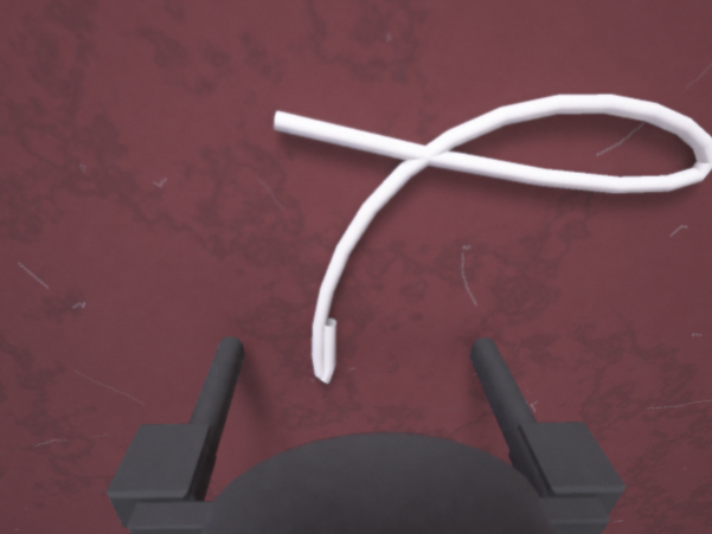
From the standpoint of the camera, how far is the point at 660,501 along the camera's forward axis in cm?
22.0

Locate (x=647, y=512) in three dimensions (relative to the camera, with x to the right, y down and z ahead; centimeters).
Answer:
(16.3, 13.8, 22.5)

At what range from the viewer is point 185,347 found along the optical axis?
0.487ft

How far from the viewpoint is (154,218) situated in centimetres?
12.2

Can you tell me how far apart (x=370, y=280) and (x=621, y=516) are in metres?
0.218

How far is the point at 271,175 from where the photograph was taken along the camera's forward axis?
11.7 cm

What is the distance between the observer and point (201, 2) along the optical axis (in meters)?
0.095

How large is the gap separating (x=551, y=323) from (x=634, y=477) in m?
0.124

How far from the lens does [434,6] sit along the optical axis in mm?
98

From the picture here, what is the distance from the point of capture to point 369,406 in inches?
6.69

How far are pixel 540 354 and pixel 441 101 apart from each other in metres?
0.107

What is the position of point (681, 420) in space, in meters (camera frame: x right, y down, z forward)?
(0.150, 0.071, 0.185)

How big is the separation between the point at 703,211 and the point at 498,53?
0.290ft

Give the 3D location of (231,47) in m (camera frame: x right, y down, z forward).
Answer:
(-0.032, -0.056, 0.100)

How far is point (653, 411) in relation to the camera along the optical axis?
181mm

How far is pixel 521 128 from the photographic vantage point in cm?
11.4
